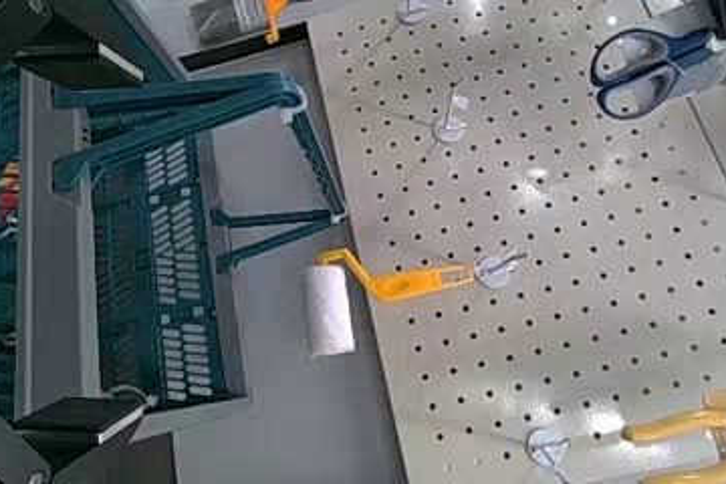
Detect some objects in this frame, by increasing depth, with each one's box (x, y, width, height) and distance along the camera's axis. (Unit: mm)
1. blue handled scissors: [591, 28, 121, 91], 362 mm
2. yellow paint roller: [302, 248, 172, 109], 391 mm
3. white pegboard hook: [526, 428, 45, 56], 412 mm
4. white pegboard hook: [474, 250, 54, 38], 458 mm
5. white pegboard hook: [432, 75, 38, 68], 507 mm

